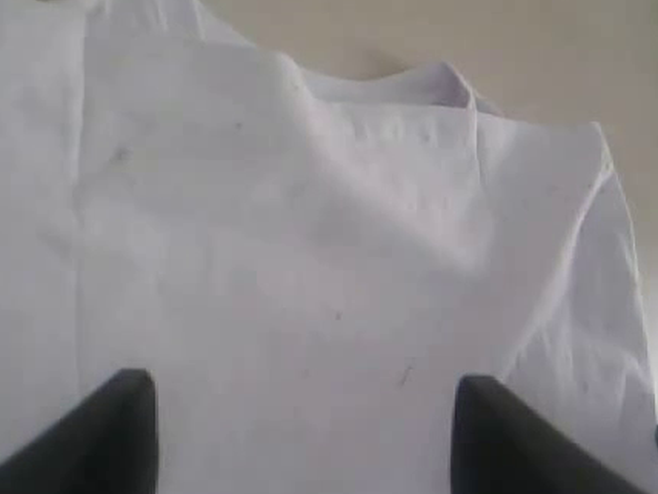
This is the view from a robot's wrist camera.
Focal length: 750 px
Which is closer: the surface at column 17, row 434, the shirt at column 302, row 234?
the surface at column 17, row 434
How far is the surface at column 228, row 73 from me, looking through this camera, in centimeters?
31.4 cm
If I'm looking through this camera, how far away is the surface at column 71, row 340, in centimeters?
26.5 cm
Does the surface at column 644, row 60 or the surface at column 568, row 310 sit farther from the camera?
the surface at column 644, row 60
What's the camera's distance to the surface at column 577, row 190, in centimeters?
46.5 cm
